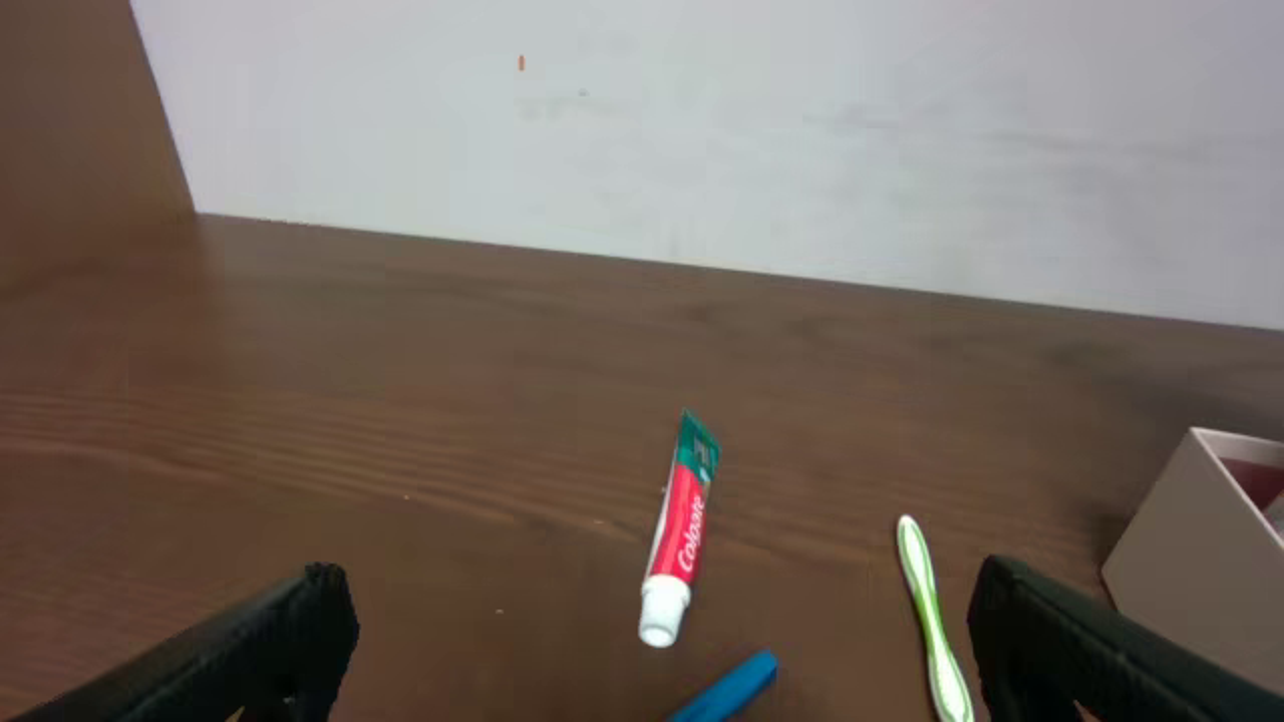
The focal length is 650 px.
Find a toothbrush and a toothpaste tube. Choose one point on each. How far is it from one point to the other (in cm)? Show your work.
Toothbrush: pixel (919, 590), depth ~ 29.9 cm
Toothpaste tube: pixel (679, 530), depth ~ 30.4 cm
Difference in the image plane ~ 11.4 cm
Depth difference = 30.4 - 29.9 = 0.5 cm
Straight-line distance = sqrt(difference in the image plane**2 + depth difference**2) = sqrt(11.4**2 + 0.5**2) = 11.4 cm
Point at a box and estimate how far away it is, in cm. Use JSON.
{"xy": [1192, 572], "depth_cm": 25.0}
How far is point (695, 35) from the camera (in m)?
0.515
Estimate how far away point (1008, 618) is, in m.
0.075
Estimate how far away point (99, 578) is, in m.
0.288
